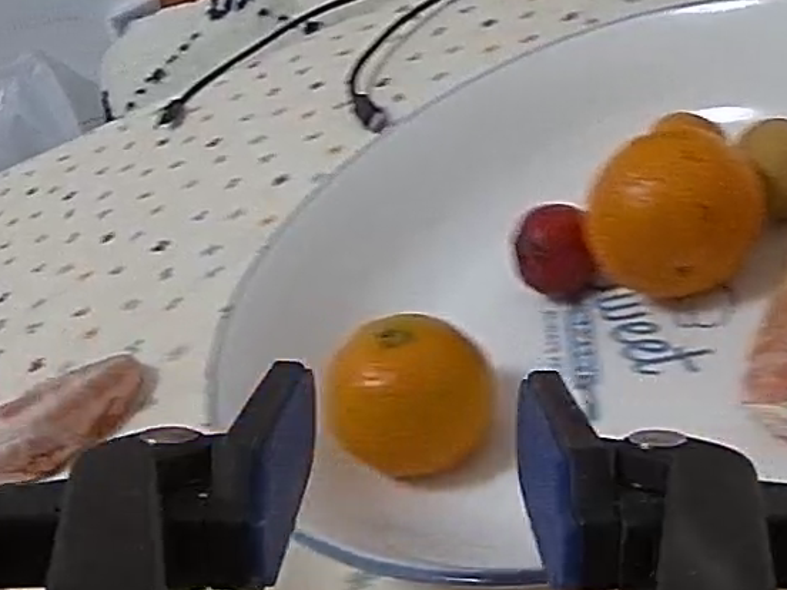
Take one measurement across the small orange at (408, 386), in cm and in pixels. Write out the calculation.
Actual span ≈ 3.7 cm
Edge pixels: (408, 314), (408, 478)
Span in pixels = 478 - 314 = 164 px
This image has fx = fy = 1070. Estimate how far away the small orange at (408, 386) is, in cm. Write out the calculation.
Distance = focal length · actual span / span in pixels = 1070 · 3.7 / 164 = 24.1 cm
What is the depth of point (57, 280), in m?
0.44
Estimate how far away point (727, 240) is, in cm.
23.8
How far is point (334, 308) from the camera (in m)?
0.29
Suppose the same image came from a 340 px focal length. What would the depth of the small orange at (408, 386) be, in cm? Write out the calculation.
Distance = focal length · actual span / span in pixels = 340 · 3.7 / 164 = 7.7 cm
